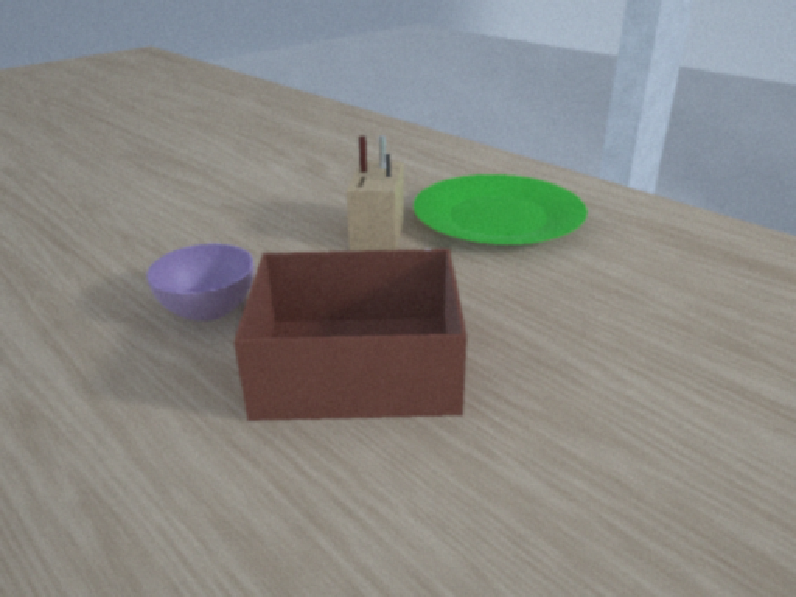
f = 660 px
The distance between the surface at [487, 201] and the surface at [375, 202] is 180 millimetres.
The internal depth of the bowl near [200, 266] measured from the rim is 34 millimetres.
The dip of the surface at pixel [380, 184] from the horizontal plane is 2 degrees.
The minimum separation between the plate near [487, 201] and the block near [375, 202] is 11 millimetres.
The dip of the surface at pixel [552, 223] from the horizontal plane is 17 degrees.
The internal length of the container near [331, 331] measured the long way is 146 millimetres.
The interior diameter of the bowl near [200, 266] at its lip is 86 millimetres.
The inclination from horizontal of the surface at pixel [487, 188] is 17 degrees.
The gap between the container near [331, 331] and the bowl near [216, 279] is 22 millimetres.
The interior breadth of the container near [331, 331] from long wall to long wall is 118 millimetres.
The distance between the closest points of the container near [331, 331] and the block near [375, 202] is 127 millimetres.
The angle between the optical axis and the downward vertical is 58 degrees.
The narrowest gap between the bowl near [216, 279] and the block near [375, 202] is 117 millimetres.
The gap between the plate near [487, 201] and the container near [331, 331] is 122 millimetres.
